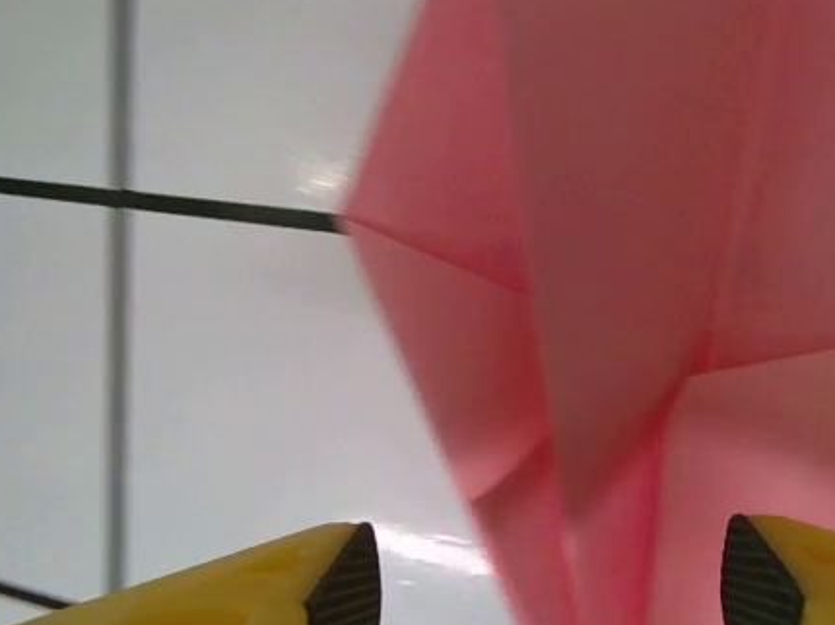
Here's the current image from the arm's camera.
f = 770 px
For alignment with the salmon-pink paper plane at x=686, y=214, the direction of travel is right.
Relative to the camera, the salmon-pink paper plane at x=686, y=214 sits at a depth of 5.0 inches.
The up/down move of the end effector in its own frame that lines it up with the salmon-pink paper plane at x=686, y=214 is 1.0 inches up.
